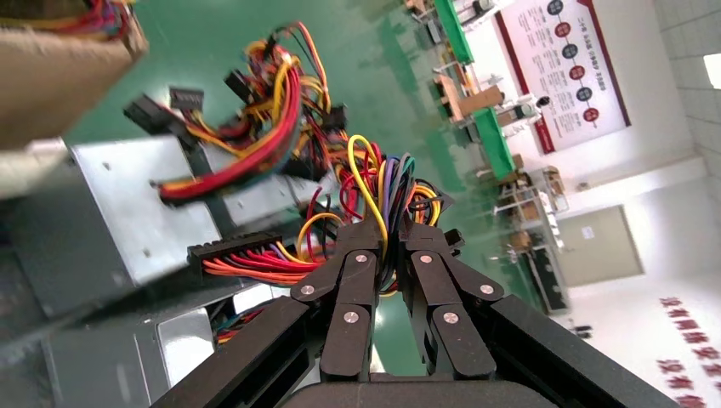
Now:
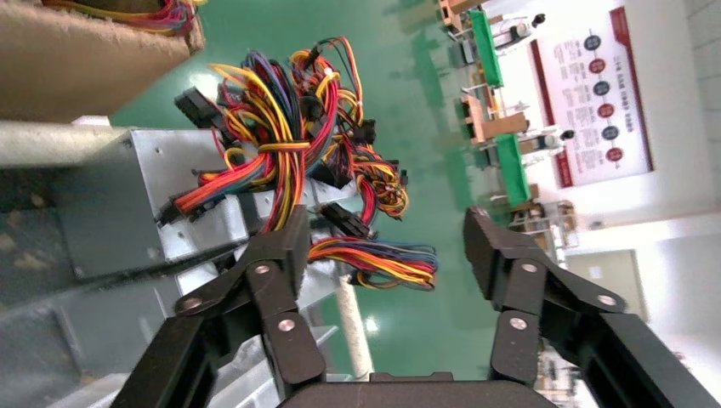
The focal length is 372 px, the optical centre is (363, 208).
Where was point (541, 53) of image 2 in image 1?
[506, 24]
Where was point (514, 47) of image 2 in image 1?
[479, 21]
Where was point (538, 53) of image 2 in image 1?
[504, 24]
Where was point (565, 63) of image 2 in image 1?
[531, 30]
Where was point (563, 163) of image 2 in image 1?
[542, 130]
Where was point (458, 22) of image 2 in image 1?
[421, 3]
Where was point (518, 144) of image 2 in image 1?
[496, 117]
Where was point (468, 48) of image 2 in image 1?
[433, 28]
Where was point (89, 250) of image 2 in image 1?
[53, 285]
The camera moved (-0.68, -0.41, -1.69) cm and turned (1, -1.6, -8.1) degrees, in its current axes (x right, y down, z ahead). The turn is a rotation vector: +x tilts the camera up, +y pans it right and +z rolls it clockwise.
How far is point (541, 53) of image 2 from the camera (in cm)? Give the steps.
Same point in image 1: (506, 24)
Lens distortion: small
Corrected for the turn = (506, 24) rotated by (-1, 1.6, 8.1) degrees = (541, 53)
Parallax in x = 541 - 541 = 0 px, too small to triangulate
Estimated depth: about 407.2 cm
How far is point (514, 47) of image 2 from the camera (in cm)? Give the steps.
Same point in image 1: (479, 21)
Lens distortion: small
Corrected for the turn = (479, 21) rotated by (-1, 1.6, 8.1) degrees = (514, 46)
Parallax in y = 46 - 47 = -1 px, too small to triangulate
Estimated depth: about 400.1 cm
